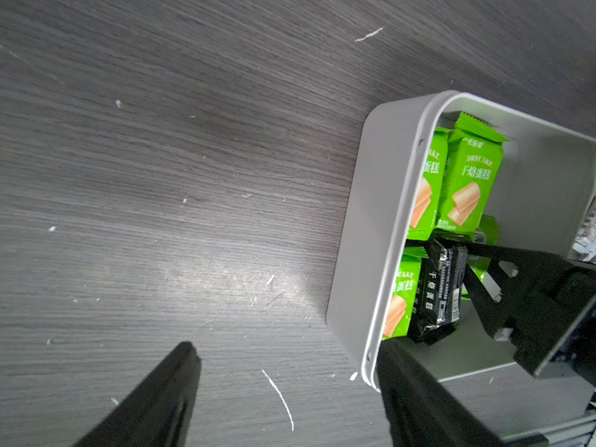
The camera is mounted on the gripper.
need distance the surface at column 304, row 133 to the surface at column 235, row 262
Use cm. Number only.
9.5

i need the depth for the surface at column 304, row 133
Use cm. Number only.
16.8

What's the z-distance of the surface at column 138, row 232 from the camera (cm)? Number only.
14.3

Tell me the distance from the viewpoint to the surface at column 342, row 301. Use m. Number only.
0.193

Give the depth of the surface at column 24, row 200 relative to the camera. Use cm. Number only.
11.8

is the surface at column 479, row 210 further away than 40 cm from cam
no

